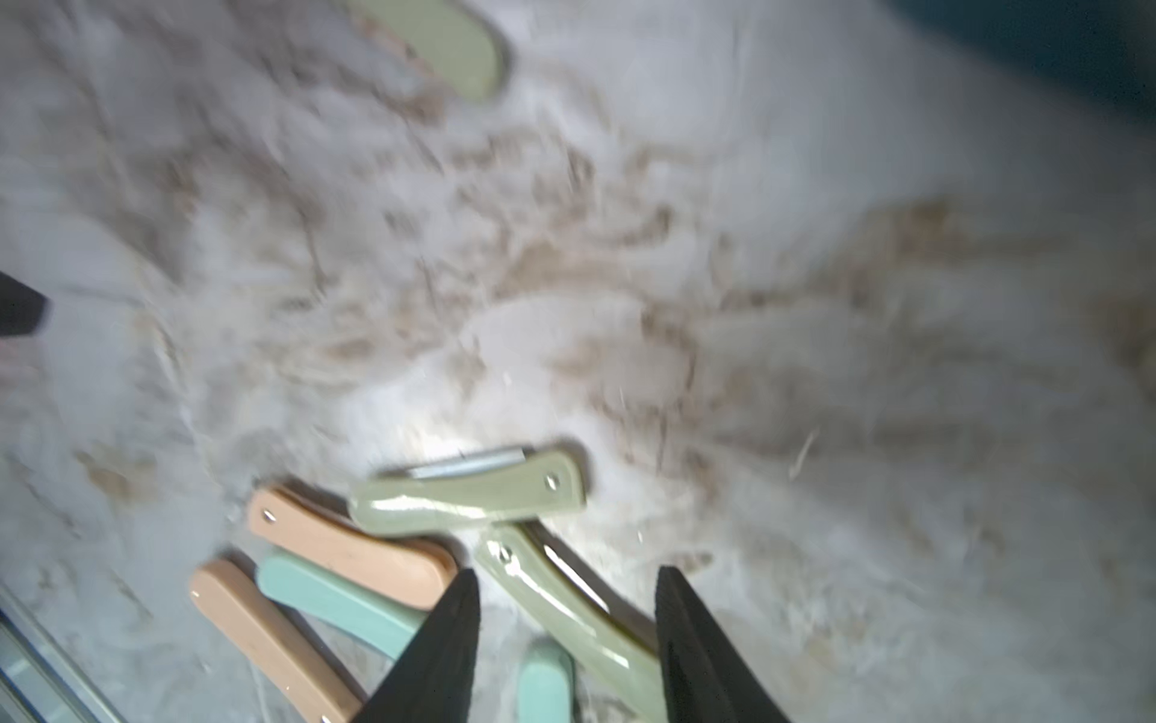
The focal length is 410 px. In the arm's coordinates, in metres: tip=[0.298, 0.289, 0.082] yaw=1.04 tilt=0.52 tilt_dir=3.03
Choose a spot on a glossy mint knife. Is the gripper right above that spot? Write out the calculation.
Glossy mint knife: at (500, 485)
Spot straight below the gripper: (607, 503)
Error right in the image ~ -0.039 m
Error up in the image ~ 0.006 m
Image right, in the arm's axes = (cos(yaw), sin(yaw)) = (cos(1.04), sin(1.04)) = (0.506, 0.862)
Image up, in the arm's axes = (-sin(yaw), cos(yaw)) = (-0.862, 0.506)
Move = error right * image right + error up * image up = -0.039 * (0.506, 0.862) + 0.006 * (-0.862, 0.506) = (-0.025, -0.031) m
New position = tip + move = (0.298, 0.289) + (-0.025, -0.031) = (0.273, 0.258) m
Distance to move = sqrt((-0.025)**2 + (-0.031)**2) = 0.040 m
Lined up (within 0.02 m)? 0.040 >= 0.02, so no
